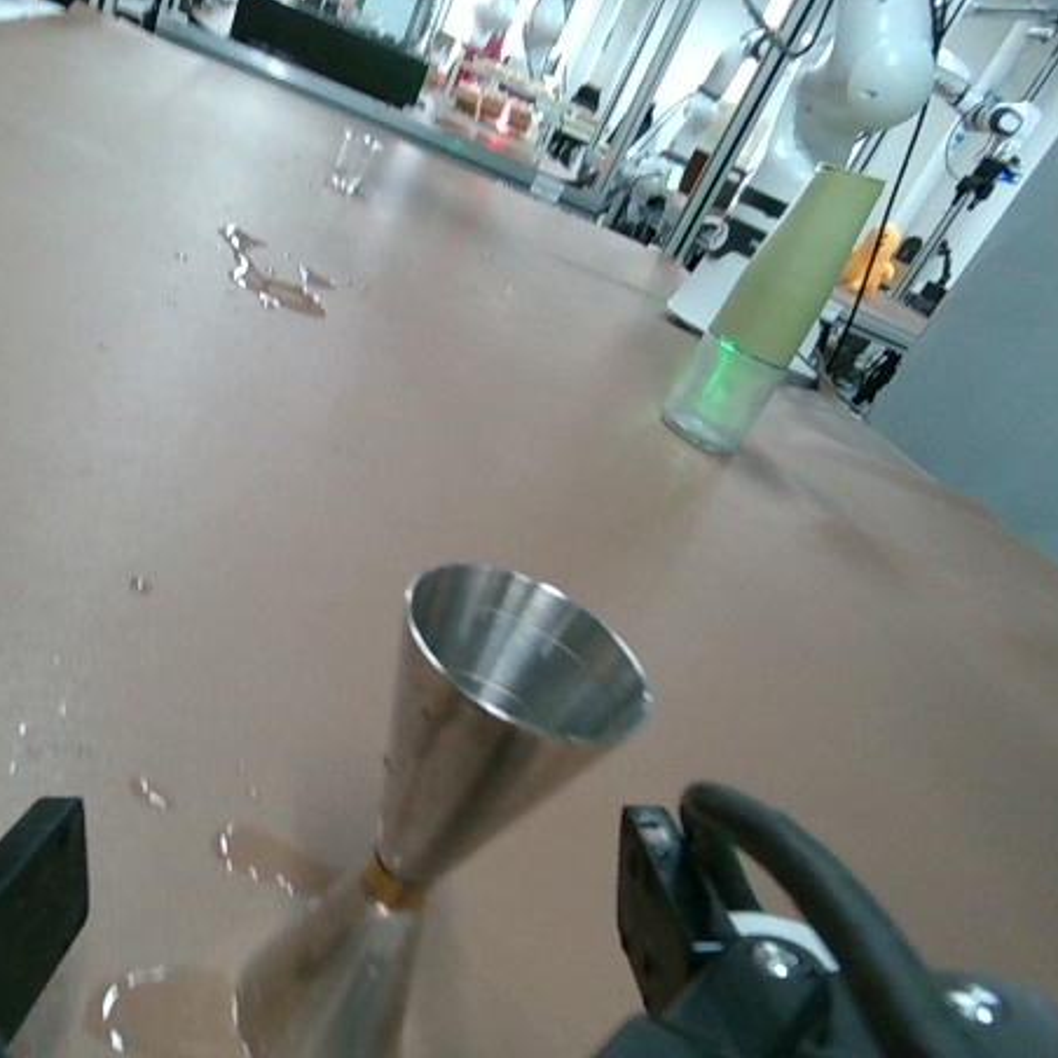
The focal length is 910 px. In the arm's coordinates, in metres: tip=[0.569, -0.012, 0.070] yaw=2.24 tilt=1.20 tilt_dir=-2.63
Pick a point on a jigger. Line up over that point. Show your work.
Jigger: pixel (471, 782)
Where the gripper would land: (352, 848)
Gap right in the image ≈ 0.013 m
Gap up in the image ≈ -0.001 m
Image right, in the arm's axes = (cos(yaw), sin(yaw)) = (cos(2.24), sin(2.24)) = (-0.620, 0.784)
Image up, in the arm's axes = (-sin(yaw), cos(yaw)) = (-0.784, -0.620)
Move = gap right × image right + gap up × image up = 0.013 × (-0.620, 0.784) + (-0.001) × (-0.784, -0.620) = (-0.007, 0.011) m
New position = tip + move = (0.569, -0.012) + (-0.007, 0.011) = (0.562, -0.001) m
Distance to move = √((-0.007)² + 0.011²) = 0.013 m
Already lined up (within 0.02 m)? 0.013 < 0.02, so yes
